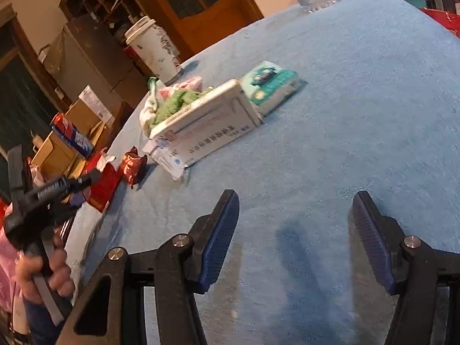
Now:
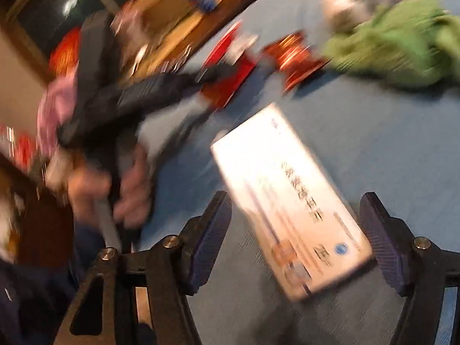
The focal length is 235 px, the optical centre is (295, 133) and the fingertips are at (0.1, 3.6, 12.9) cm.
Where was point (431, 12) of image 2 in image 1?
[176, 100]
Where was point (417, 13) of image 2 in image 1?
[169, 106]
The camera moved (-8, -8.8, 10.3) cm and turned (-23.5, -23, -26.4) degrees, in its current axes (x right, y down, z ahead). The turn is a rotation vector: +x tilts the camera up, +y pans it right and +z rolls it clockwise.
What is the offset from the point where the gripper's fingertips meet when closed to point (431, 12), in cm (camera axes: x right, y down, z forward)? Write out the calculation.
In image 1: (176, 100)
Lens distortion: too large to triangulate
Depth by eye ~ 12.1 cm
Right of the camera ~ 9.0 cm
Down from the camera ~ -8.0 cm
Offset = (right, down, depth) - fingertips = (9.0, -8.0, 12.1) - (0.1, 3.6, 12.9) = (8.9, -11.6, -0.8) cm
Between the fingers? no
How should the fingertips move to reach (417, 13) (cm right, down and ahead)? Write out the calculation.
In image 1: (169, 106)
Lens distortion: too large to triangulate
Depth by eye ~ 12.6 cm
Right of the camera ~ 8.2 cm
Down from the camera ~ -7.9 cm
Offset = (right, down, depth) - fingertips = (8.2, -7.9, 12.6) - (0.1, 3.6, 12.9) = (8.1, -11.5, -0.3) cm
Between the fingers? no
